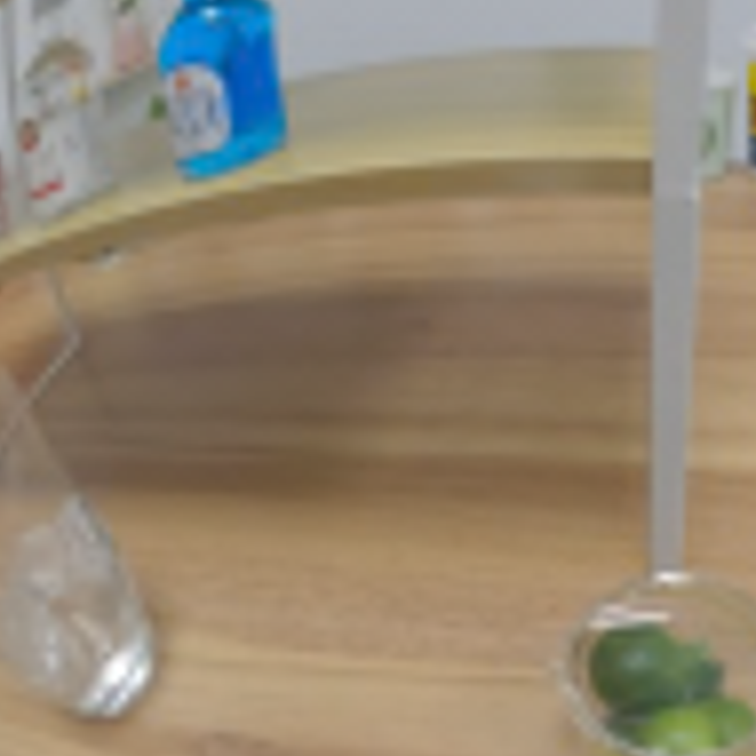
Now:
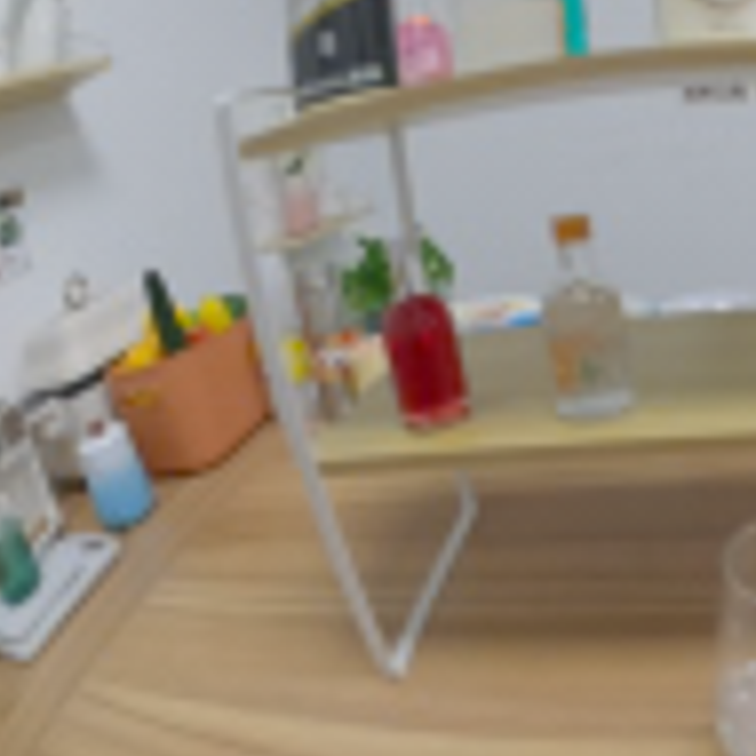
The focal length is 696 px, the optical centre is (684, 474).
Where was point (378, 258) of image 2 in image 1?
hidden
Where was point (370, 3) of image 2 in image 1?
out of view
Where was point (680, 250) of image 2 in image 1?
hidden
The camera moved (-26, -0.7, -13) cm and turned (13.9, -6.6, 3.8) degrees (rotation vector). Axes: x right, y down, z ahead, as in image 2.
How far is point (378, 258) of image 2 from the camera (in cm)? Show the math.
Match in image 1: hidden, so can't triangulate
Depth by eye ≈ 138.2 cm
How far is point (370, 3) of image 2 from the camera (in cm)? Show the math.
Match in image 1: out of view, so can't triangulate
Depth by eye ≈ 23.8 cm
